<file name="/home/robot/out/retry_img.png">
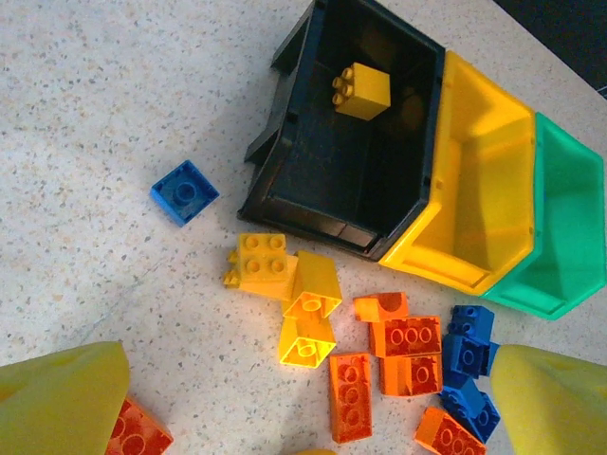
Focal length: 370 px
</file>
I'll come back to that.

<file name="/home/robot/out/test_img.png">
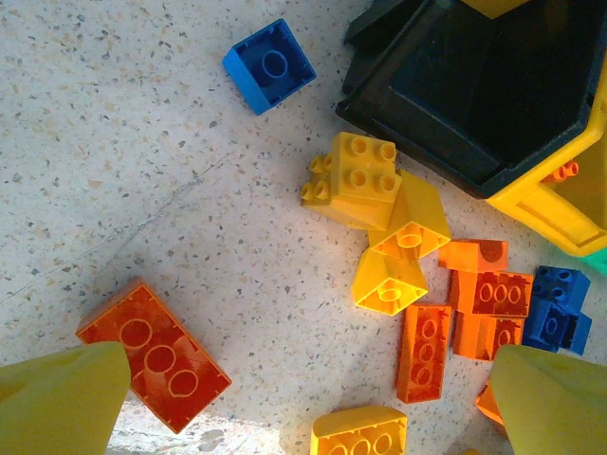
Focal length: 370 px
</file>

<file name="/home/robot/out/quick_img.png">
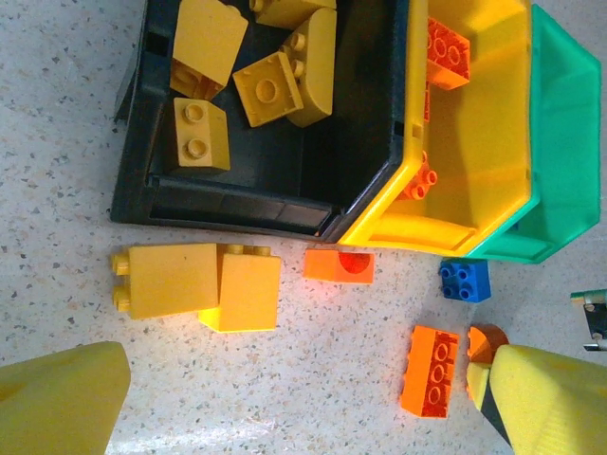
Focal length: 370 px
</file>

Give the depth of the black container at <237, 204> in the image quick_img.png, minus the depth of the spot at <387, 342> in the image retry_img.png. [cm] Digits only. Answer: -12.9
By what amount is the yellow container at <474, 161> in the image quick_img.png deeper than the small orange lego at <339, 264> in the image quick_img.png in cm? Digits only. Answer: 5.3
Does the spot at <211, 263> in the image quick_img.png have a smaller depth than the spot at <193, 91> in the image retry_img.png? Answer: Yes
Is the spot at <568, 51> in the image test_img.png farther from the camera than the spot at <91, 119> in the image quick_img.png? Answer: Yes
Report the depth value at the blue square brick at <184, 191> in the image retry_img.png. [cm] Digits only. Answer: 25.0
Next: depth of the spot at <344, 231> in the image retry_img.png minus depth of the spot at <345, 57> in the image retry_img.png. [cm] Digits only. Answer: -4.5
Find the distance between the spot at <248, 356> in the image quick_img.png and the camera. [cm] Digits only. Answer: 21.7
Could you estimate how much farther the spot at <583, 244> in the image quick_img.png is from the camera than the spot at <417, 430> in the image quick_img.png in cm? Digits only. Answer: 18.1
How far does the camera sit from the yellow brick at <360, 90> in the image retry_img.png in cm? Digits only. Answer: 31.1
